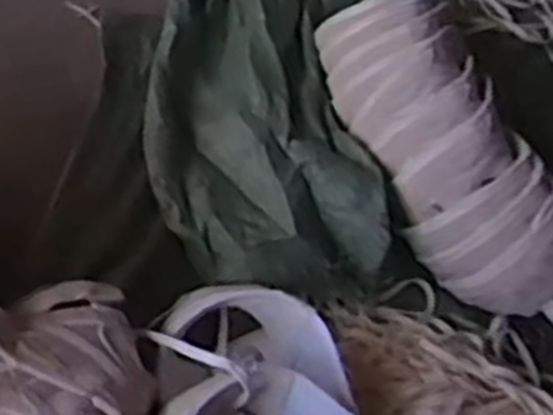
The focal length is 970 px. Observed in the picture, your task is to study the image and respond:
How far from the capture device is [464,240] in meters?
1.075

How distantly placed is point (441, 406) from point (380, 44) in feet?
1.491

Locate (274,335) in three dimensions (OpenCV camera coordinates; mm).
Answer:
(-3, 123, 941)

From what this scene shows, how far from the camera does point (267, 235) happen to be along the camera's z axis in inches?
40.81

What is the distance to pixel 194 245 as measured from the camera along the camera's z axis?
1031mm

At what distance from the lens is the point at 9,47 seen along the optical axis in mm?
1231

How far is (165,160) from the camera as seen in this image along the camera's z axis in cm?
104.6

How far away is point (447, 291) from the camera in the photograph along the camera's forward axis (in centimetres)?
111.1

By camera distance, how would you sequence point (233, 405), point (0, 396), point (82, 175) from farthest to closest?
point (82, 175), point (233, 405), point (0, 396)

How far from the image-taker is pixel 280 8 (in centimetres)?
124.2

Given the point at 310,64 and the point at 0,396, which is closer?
the point at 0,396

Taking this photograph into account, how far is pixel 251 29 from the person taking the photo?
1.197 metres

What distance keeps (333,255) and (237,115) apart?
195 mm

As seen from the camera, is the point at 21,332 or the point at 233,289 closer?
the point at 21,332

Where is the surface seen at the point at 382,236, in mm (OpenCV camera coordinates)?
(113, 31, 1072)

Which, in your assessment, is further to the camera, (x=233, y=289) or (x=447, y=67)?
(x=447, y=67)

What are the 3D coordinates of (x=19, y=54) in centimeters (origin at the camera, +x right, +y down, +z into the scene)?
(-33.4, -19.9, 122.6)

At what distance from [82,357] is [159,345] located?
0.096m

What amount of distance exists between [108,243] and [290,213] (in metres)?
0.230

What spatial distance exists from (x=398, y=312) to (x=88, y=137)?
418 mm

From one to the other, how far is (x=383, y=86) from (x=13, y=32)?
1.585ft

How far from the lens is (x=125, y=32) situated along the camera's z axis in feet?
3.947

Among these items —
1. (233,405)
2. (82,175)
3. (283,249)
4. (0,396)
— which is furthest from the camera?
(82,175)
